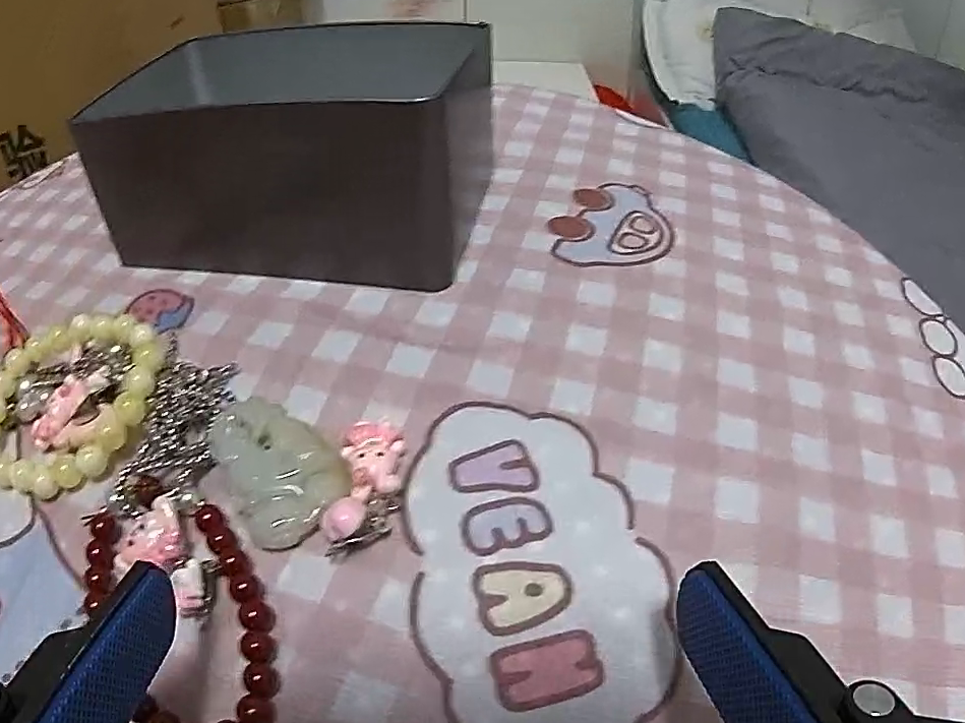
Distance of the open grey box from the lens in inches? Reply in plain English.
Roughly 7.7 in from the viewpoint.
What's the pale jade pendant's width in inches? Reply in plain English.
My estimate is 1.1 in.
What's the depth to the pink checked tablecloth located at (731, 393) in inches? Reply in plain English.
6.6 in, roughly.
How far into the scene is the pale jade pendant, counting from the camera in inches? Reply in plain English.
Looks like 6.0 in.
